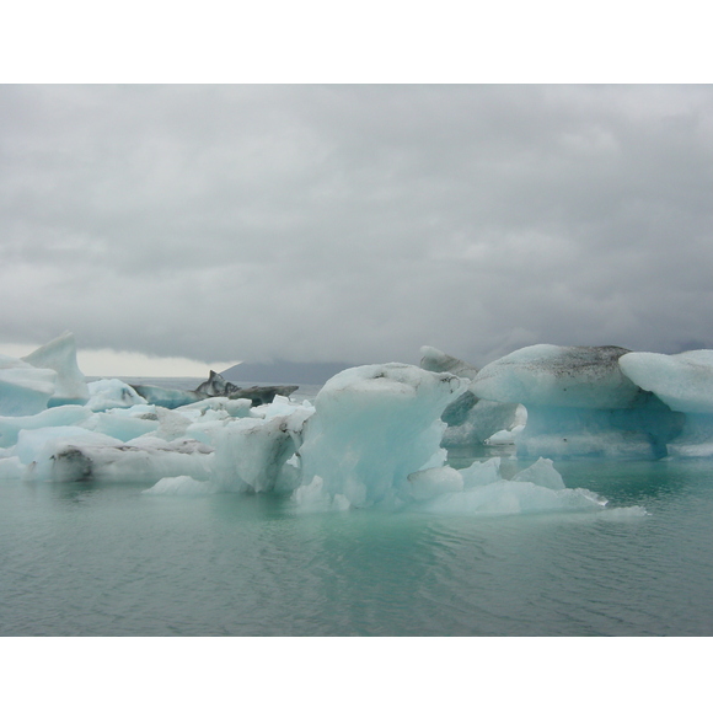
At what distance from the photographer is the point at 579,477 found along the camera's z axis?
448 inches

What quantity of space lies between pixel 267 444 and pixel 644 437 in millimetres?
9972

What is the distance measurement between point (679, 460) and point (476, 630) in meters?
12.1

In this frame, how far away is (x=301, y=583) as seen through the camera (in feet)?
15.2

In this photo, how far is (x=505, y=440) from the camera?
2283 centimetres

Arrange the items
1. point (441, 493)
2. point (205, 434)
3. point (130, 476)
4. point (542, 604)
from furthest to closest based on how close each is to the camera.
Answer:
point (205, 434) → point (130, 476) → point (441, 493) → point (542, 604)

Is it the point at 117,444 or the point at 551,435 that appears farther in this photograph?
the point at 551,435

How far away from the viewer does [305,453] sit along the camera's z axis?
8.13 meters

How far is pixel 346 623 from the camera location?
12.4ft

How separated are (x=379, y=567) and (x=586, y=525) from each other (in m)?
2.63

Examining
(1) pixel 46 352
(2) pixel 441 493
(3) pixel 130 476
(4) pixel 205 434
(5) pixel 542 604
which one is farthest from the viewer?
(1) pixel 46 352

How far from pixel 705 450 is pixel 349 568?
453 inches

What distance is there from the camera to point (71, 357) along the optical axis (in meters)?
21.2

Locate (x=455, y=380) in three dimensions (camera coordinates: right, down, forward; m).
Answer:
(1.18, 0.29, 7.86)

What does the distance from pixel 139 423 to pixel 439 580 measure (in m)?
12.4

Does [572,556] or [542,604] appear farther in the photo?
[572,556]

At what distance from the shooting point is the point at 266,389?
32.3 m

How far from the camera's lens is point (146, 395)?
28.4 meters

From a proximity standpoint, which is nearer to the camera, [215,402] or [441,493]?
[441,493]

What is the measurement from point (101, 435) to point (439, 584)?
976 cm

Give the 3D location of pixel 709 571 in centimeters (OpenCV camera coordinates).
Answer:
(263, 159, 487)

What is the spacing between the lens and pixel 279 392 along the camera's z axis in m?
33.1

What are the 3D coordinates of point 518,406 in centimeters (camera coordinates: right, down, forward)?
(559, 172, 2271)
